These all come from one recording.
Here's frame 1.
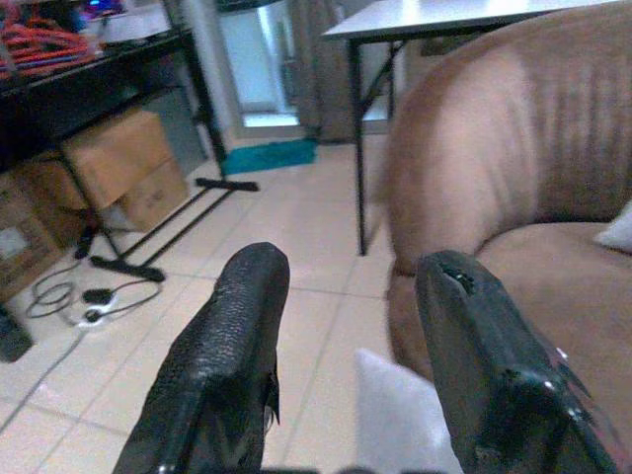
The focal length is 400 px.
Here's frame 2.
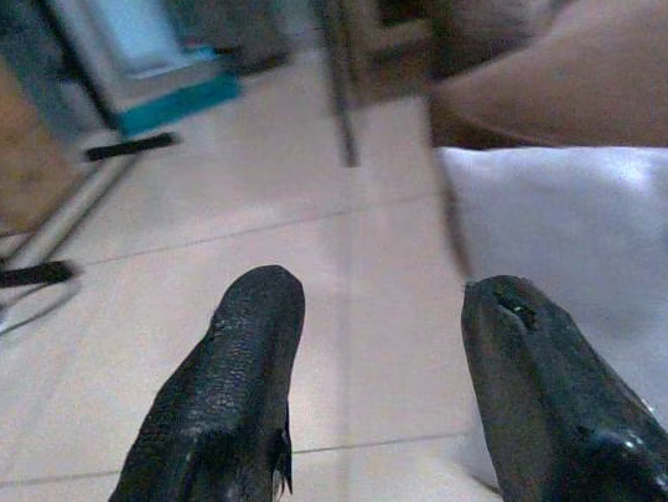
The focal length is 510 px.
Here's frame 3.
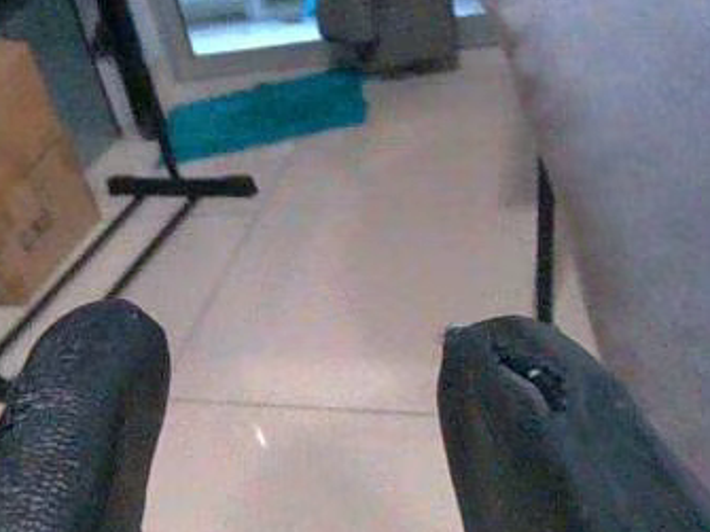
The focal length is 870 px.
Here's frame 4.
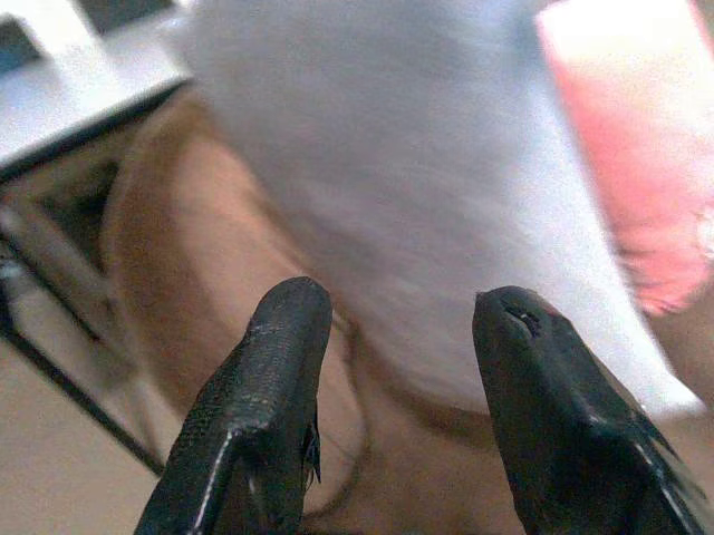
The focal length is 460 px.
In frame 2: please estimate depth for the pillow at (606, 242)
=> 39.6 centimeters
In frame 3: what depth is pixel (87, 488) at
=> 6.4 centimeters
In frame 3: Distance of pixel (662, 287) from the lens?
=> 31.5 centimeters
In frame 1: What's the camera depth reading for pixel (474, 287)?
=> 7.5 centimeters
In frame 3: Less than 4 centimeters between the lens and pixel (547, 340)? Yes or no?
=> no
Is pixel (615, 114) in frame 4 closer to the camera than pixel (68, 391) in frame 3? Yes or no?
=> no
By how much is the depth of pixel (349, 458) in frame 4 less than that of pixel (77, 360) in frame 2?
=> 41.7 centimeters
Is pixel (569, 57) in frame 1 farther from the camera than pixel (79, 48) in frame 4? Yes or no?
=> no
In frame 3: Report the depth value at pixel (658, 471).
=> 7.0 centimeters
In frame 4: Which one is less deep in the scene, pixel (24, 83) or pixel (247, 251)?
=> pixel (247, 251)
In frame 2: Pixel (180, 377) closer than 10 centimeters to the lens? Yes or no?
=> yes
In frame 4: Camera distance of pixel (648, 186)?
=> 47.6 centimeters
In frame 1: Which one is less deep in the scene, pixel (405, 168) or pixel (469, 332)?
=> pixel (469, 332)
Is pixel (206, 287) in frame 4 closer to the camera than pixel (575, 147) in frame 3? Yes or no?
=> no
